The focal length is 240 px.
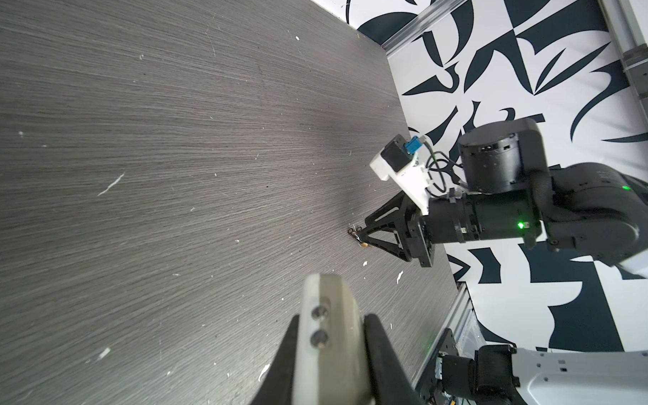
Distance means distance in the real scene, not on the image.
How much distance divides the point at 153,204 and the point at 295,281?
0.170 meters

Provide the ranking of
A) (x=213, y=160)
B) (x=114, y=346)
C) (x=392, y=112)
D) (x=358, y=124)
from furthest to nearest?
1. (x=392, y=112)
2. (x=358, y=124)
3. (x=213, y=160)
4. (x=114, y=346)

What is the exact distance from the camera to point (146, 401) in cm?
19.0

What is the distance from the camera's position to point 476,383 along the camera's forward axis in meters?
0.419

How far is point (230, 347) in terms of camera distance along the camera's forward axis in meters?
0.237

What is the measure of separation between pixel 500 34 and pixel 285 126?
24.36 inches

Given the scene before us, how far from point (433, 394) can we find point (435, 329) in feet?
0.401

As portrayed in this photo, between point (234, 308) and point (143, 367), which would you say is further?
point (234, 308)

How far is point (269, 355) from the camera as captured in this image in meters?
0.262

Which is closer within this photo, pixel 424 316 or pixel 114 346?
pixel 114 346

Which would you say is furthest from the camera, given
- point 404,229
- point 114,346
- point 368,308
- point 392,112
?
point 392,112

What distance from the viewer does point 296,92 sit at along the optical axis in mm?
384

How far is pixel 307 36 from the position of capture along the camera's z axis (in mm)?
442

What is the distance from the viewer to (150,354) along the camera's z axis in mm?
197

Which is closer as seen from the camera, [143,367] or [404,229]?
[143,367]

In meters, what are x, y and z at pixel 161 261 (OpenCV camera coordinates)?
(-0.140, 0.047, 0.214)

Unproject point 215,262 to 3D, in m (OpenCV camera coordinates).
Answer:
(-0.107, 0.055, 0.244)

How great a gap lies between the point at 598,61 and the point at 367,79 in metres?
0.485

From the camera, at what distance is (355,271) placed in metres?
0.388

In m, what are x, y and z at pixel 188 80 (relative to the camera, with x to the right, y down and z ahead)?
(-0.148, -0.126, 0.264)

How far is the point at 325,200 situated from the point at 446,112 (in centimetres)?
52.7

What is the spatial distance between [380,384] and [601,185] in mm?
282

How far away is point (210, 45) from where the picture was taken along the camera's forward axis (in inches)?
11.49
